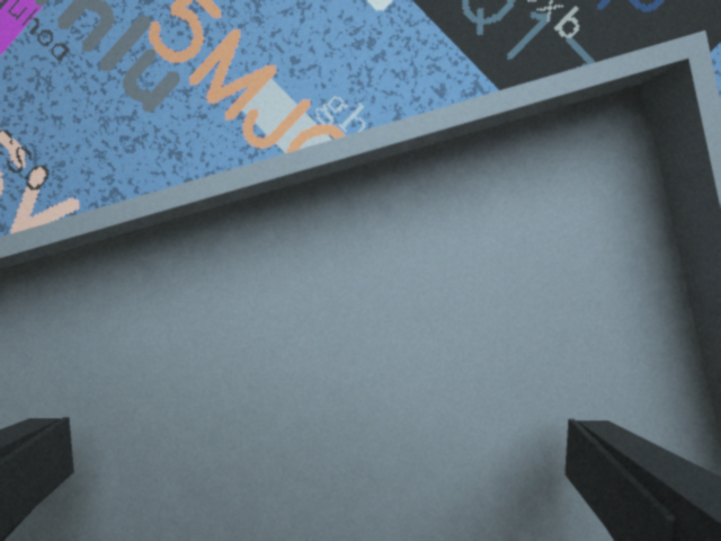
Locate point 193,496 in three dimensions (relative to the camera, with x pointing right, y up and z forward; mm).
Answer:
(-42, -57, 112)

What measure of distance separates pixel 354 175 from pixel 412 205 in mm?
15

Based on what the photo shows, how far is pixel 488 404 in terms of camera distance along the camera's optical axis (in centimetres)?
10.8

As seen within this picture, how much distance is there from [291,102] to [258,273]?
0.042 m

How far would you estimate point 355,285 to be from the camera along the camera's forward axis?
10.6cm

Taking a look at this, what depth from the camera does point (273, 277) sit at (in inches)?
4.18

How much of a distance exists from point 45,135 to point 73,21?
0.091 ft

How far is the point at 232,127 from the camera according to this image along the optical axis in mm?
106

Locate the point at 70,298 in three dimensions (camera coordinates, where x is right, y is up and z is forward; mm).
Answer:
(-71, -7, 108)

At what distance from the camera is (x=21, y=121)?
0.352ft

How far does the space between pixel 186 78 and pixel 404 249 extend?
0.066 m

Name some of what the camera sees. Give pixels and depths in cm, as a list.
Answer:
- tray [385, 321]: 10.7 cm

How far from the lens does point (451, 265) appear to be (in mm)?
105

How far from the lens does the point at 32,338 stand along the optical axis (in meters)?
0.109

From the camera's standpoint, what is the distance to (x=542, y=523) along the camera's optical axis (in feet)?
0.362
